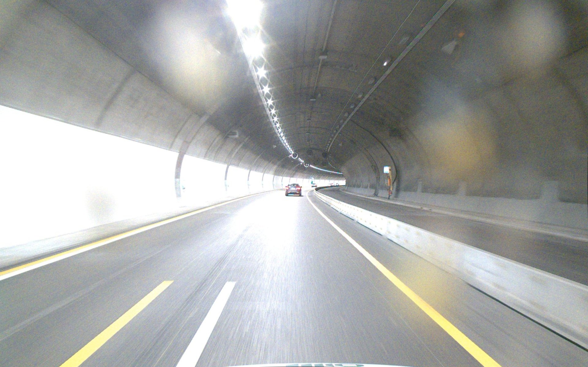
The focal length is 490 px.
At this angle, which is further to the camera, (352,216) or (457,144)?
(457,144)

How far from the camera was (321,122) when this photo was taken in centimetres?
5617

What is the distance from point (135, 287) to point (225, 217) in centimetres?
1388

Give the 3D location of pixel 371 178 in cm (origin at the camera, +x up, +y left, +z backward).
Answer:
(30, -975, -6663)

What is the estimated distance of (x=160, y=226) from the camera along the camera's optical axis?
16.8m

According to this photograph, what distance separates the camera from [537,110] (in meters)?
19.1

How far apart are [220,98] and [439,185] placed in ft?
52.7

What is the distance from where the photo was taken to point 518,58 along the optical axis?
17717 millimetres

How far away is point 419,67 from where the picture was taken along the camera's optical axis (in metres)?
24.7

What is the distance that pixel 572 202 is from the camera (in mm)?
17852

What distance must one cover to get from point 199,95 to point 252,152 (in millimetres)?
36015

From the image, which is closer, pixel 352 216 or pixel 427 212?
pixel 352 216

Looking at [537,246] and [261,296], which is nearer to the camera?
[261,296]

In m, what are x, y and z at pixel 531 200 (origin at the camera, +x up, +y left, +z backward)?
(-0.80, -9.82, -20.88)

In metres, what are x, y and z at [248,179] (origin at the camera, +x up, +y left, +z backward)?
(0.10, 7.06, -69.59)

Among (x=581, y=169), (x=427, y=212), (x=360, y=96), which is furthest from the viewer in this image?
(x=360, y=96)

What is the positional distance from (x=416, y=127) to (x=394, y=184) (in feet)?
51.7

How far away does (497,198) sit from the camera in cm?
2431

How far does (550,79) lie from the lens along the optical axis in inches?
674

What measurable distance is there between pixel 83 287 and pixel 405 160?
3848 centimetres

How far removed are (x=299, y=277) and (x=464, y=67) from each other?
16372 millimetres

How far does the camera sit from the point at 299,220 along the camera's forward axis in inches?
784

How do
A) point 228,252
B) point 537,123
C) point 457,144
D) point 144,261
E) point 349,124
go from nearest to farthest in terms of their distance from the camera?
point 144,261
point 228,252
point 537,123
point 457,144
point 349,124
